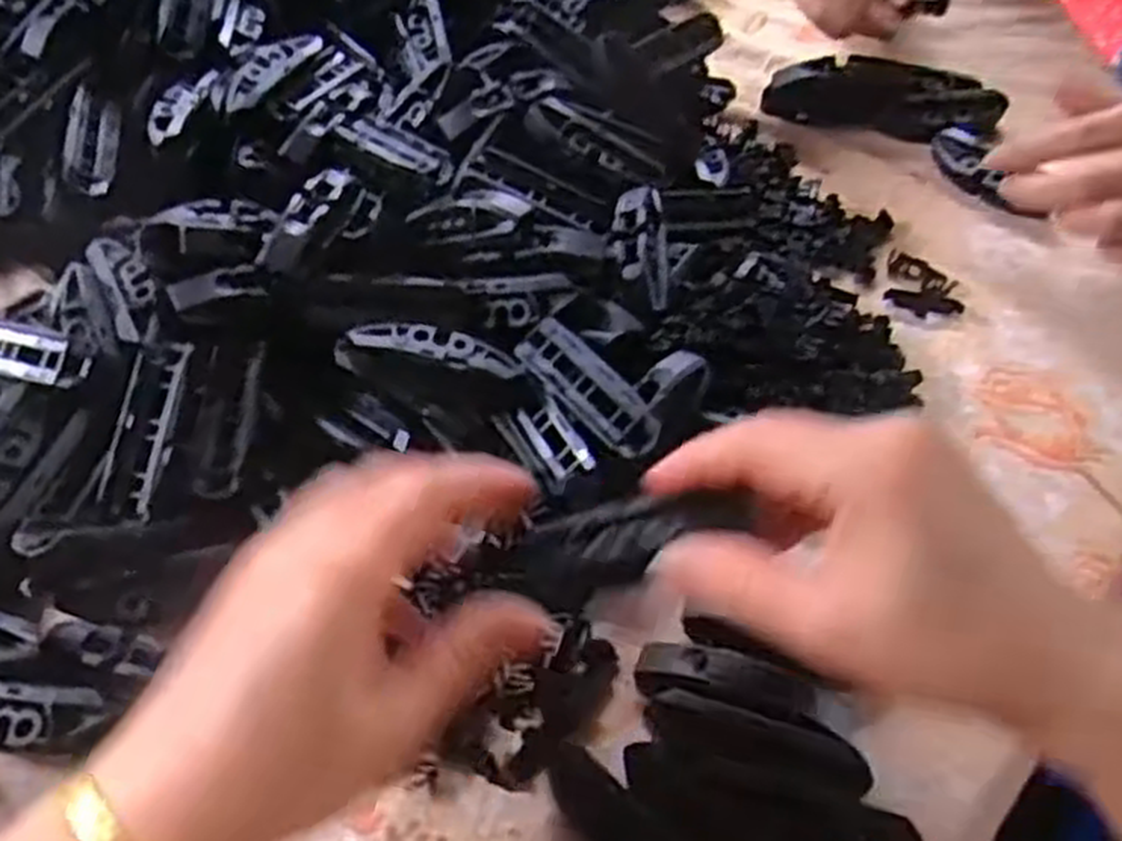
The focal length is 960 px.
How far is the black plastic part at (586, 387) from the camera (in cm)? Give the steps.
Edge pixels: (530, 331), (652, 446)
Actual span: about 6.4 cm
Span in the image = sqrt((652 - 530)^2 + (446 - 331)^2) = 168 px
Depth = focal length * actual span / span in the image = 960 * 6.4 / 168 = 36.6 cm
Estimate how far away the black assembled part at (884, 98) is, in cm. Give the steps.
Edge pixels: (770, 80), (1003, 116)
Actual span: about 12.9 cm
Span in the image = sqrt((1003 - 770)^2 + (116 - 80)^2) = 236 px
Depth = focal length * actual span / span in the image = 960 * 12.9 / 236 = 52.5 cm
